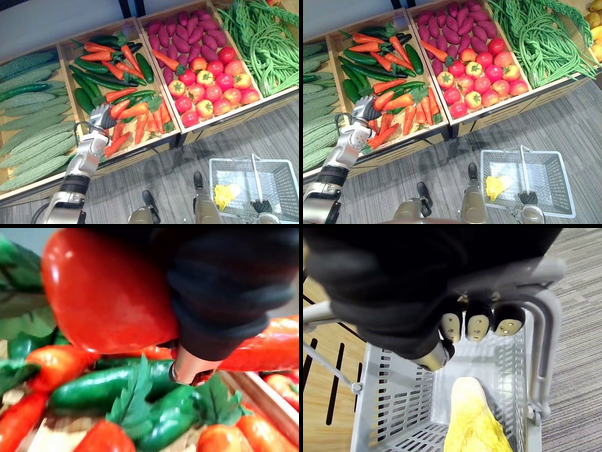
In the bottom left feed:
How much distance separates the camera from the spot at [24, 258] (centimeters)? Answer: 6.7
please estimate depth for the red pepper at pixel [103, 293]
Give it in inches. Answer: 2.3
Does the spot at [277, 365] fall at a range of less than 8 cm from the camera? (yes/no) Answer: No.
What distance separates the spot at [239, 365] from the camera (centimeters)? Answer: 11.9
